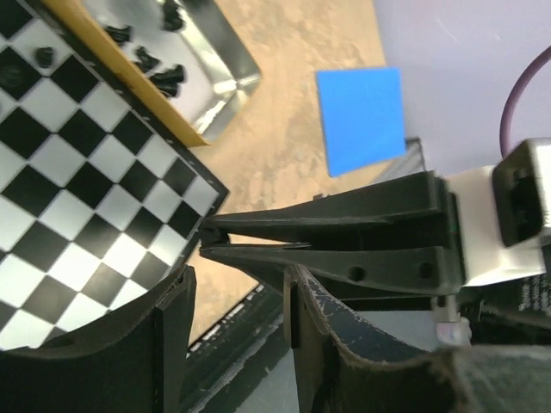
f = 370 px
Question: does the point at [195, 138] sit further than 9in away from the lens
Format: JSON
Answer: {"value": true}

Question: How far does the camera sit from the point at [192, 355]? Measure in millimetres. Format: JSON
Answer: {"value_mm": 410}

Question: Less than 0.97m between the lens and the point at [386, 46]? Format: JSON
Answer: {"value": true}

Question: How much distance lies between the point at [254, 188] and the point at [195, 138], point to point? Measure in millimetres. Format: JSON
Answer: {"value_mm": 129}

